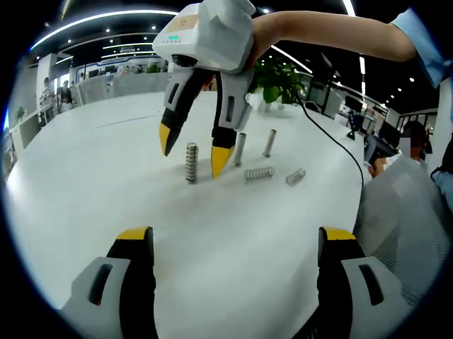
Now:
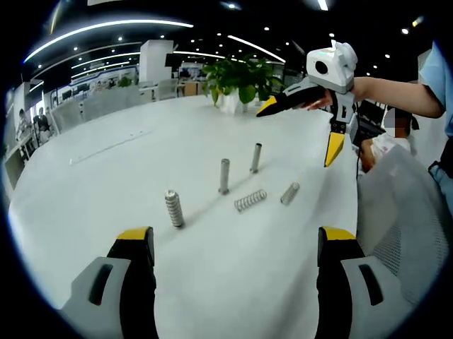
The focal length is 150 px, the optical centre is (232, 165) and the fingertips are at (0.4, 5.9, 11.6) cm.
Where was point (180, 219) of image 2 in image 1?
[194, 173]
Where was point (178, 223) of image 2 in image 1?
[191, 177]
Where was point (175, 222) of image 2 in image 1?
[189, 174]
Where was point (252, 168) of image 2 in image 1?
[264, 152]
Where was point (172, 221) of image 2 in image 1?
[186, 174]
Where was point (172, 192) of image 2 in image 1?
[194, 143]
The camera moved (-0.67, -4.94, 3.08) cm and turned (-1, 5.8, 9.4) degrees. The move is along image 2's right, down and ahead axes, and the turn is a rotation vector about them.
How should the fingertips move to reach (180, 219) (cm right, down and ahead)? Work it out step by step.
Same point in image 1: (194, 173)
Lens distortion: too large to triangulate
Depth by eye ≈ 16.7 cm
Right of the camera ≈ -6.4 cm
Down from the camera ≈ 6.6 cm
From the fingertips = (right, down, depth) - fingertips = (-6.4, 6.6, 16.7) - (0.4, 5.9, 11.6) = (-6.8, 0.7, 5.1) cm
Between the fingers? no
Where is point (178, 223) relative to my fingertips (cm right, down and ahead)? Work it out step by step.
Same point in image 1: (191, 177)
Lens distortion: too large to triangulate
Depth by eye ≈ 16.8 cm
Right of the camera ≈ -6.8 cm
Down from the camera ≈ 7.3 cm
From the fingertips = (right, down, depth) - fingertips = (-6.8, 7.3, 16.8) - (0.4, 5.9, 11.6) = (-7.2, 1.4, 5.2) cm
Between the fingers? no
